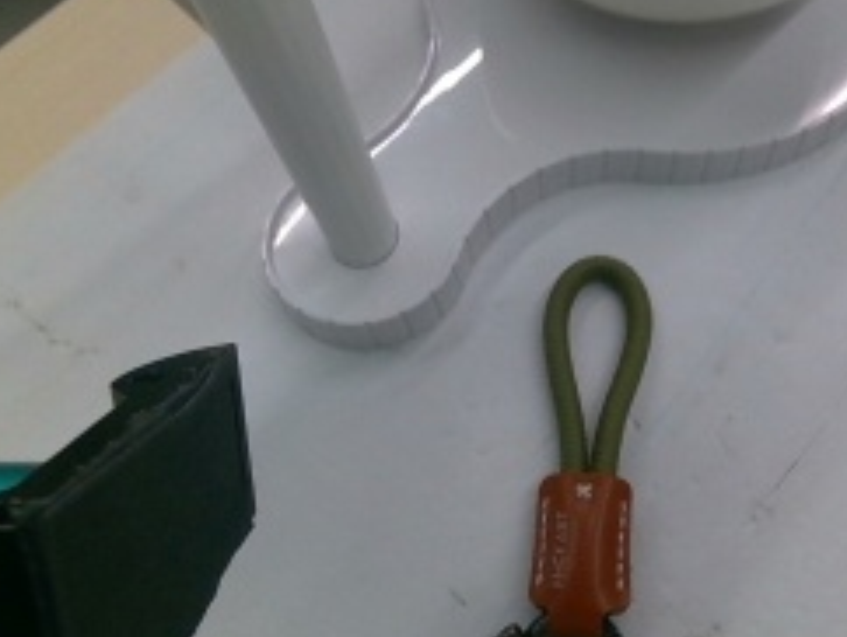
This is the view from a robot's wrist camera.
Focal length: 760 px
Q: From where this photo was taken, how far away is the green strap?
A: 220 mm
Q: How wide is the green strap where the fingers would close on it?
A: 26 mm
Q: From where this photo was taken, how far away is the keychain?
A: 186 mm
